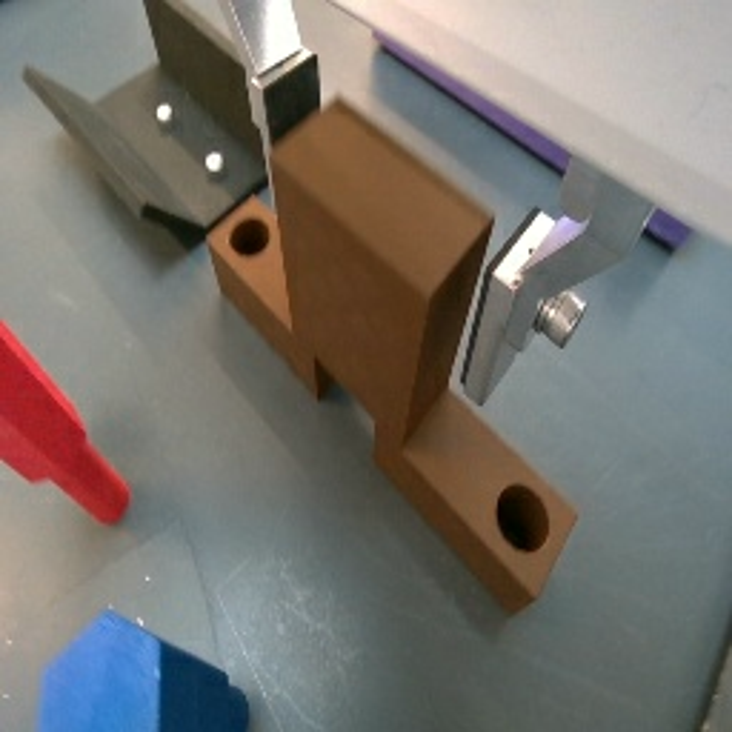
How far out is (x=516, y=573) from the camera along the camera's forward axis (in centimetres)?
15.3

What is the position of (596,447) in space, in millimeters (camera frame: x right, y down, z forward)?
(110, 28, 205)

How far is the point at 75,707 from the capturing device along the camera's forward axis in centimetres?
7.4

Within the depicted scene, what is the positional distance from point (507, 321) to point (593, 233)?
0.03m

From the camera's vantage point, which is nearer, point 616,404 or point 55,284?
point 616,404

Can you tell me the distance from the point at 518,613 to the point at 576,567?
0.03 meters

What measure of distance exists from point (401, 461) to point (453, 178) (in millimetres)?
157

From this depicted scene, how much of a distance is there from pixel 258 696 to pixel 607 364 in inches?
7.71

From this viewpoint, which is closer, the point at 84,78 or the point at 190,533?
the point at 190,533

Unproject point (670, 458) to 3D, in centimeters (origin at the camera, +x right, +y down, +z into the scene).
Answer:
(14.4, 3.2, 20.4)

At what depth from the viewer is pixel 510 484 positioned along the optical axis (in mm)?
165

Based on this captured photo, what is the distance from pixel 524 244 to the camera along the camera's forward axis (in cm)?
10.6

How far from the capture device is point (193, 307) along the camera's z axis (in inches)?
9.11

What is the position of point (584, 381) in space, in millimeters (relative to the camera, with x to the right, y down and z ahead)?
(112, 6, 219)

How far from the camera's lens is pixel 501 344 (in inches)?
4.70

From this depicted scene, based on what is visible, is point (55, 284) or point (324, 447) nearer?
point (324, 447)

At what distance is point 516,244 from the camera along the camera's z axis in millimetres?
107

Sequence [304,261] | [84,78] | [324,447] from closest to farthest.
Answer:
[304,261]
[324,447]
[84,78]

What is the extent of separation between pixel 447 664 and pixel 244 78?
0.23 m

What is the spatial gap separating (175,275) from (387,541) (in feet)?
0.50

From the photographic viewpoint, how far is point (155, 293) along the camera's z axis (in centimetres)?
23.4

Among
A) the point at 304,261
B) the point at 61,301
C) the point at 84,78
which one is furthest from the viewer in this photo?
the point at 84,78

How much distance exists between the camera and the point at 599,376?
0.22m
